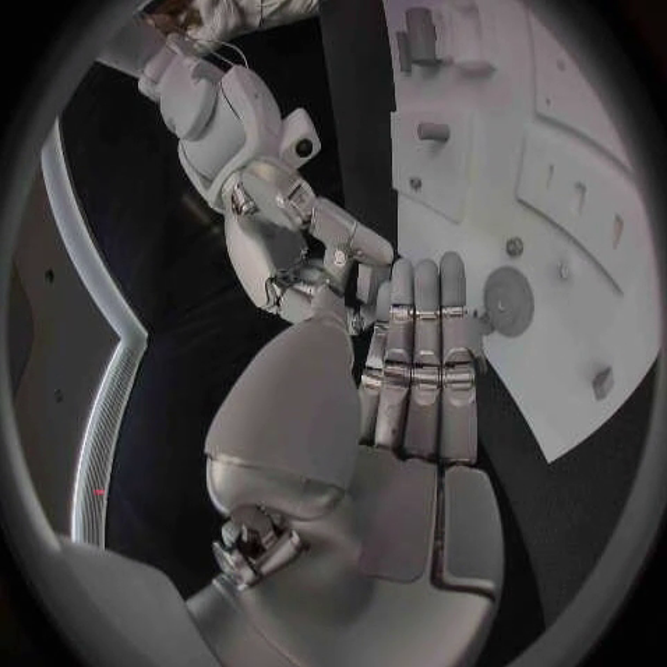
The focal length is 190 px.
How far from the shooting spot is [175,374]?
1.017 m

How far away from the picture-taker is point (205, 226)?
1.028 meters

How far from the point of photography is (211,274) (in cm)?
121.9

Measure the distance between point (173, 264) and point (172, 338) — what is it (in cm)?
47.8

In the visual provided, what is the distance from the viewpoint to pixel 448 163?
5.90 inches

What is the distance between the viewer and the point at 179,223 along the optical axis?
94.7cm

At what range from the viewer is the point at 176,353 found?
1.117 metres

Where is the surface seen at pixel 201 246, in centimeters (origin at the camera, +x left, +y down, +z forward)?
(91.6, -48.5, 108.8)

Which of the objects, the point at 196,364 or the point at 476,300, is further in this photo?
the point at 196,364

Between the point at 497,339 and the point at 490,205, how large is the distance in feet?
0.363

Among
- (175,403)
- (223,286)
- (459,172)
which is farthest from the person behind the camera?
(223,286)

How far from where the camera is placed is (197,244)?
3.519 ft

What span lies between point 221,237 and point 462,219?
1343mm

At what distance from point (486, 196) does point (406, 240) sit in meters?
0.175

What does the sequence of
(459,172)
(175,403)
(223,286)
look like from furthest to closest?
(223,286) > (175,403) > (459,172)

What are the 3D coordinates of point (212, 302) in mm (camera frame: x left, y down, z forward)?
(942, -197, 1309)

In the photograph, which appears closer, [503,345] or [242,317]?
[503,345]

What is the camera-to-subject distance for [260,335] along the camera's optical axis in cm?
103.0

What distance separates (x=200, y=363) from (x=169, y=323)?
27.59 inches

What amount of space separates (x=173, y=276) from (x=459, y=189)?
65.62 inches

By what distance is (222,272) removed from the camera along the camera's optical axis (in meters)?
1.240

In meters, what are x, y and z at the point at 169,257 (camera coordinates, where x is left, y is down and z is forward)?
(1.181, -0.439, 1.031)

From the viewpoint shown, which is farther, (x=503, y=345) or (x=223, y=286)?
(x=223, y=286)
